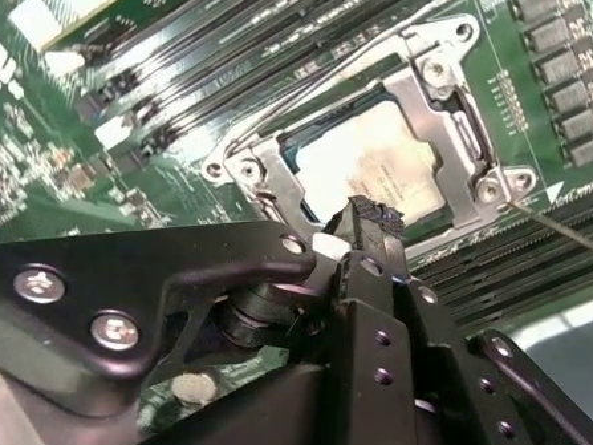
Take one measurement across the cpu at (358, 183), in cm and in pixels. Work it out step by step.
Physical size ≈ 4.6 cm
Opposite edges: (311, 209), (429, 144)
Size in pixels = √((429 − 311)² + (209 − 144)²) = 135 px
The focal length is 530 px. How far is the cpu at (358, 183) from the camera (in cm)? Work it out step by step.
Distance from the camera = focal length × physical size / size in pixels = 530 × 4.6 / 135 = 18.1 cm
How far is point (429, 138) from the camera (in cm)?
17.2
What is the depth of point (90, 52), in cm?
15.3
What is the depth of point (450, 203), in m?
0.18
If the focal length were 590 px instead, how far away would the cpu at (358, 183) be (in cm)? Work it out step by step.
Distance from the camera = focal length × physical size / size in pixels = 590 × 4.6 / 135 = 20.1 cm
